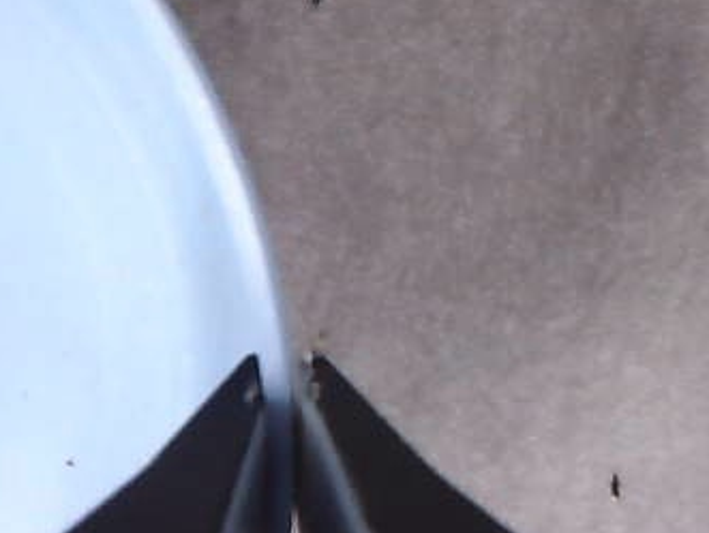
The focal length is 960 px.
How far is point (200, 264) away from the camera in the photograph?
0.149 m

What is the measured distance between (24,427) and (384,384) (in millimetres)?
137

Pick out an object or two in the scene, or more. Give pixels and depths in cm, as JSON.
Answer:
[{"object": "table", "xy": [613, 155], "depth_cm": 27.8}]

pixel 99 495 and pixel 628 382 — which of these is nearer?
pixel 99 495

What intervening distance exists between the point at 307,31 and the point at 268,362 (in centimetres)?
20.2

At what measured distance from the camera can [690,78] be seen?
275 millimetres

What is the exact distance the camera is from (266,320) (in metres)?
0.123

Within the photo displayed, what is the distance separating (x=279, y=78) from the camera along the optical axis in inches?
12.01

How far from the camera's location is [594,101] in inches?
11.05

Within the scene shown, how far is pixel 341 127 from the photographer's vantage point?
0.980 feet

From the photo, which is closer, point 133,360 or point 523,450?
point 133,360

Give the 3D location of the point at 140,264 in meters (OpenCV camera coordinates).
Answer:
(-0.035, 0.000, 0.155)

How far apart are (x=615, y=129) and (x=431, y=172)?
0.053 m

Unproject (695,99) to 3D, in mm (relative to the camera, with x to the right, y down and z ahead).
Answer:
(94, -47, 274)

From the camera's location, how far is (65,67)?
150 millimetres

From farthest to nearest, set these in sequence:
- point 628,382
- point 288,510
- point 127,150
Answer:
point 628,382 > point 127,150 > point 288,510

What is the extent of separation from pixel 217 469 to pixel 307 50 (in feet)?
0.737

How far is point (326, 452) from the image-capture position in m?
0.104
